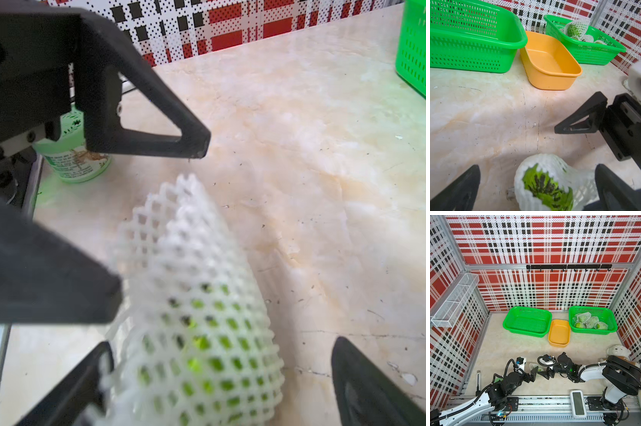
gripper-frame offset to the small green-and-white cup at (x=72, y=161), in centimetres? Just the number. Use signs: + is right and up and forward.
Answer:
-15.1, 1.4, 19.3
